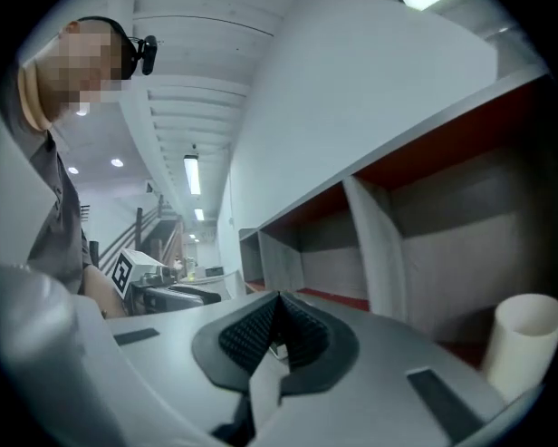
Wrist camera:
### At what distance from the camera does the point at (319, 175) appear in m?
0.375 m

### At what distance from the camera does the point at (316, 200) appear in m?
0.224 m

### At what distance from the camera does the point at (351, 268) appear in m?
0.288 m

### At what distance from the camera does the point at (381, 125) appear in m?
0.204 m

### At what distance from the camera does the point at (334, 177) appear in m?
0.165 m

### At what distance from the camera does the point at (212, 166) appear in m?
2.359 m

